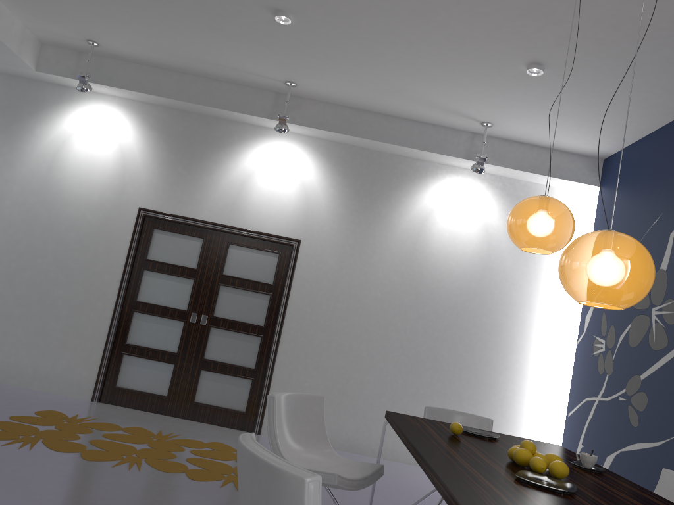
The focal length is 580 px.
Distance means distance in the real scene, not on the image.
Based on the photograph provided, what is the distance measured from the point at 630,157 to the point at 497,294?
1.87 metres

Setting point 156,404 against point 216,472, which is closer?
point 216,472

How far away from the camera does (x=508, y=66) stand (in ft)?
15.1

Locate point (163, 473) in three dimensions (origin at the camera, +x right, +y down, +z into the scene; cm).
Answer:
(-121, 155, 409)

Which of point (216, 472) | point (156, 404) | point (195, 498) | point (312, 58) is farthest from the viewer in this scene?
point (156, 404)

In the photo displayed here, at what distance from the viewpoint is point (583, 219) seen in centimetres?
638

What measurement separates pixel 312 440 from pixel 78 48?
15.8 ft

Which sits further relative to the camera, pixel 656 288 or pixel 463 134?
pixel 463 134

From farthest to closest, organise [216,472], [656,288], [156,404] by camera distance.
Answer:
[156,404] > [656,288] > [216,472]

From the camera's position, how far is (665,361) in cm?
439

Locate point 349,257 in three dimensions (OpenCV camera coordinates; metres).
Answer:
(0.14, 0.05, 6.24)

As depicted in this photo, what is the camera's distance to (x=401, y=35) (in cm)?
446

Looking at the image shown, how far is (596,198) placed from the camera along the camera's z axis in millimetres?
6412

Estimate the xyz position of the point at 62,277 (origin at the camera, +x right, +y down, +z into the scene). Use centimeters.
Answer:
(-287, 26, 611)

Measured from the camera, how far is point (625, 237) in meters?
2.28

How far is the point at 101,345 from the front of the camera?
6.04 m

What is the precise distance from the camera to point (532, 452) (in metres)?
2.68

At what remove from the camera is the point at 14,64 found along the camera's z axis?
597 cm

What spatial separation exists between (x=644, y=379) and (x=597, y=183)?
232 cm

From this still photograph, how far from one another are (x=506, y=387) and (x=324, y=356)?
194cm

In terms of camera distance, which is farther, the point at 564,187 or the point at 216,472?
the point at 564,187

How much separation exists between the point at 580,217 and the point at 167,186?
14.7ft

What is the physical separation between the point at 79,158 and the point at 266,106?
210 centimetres
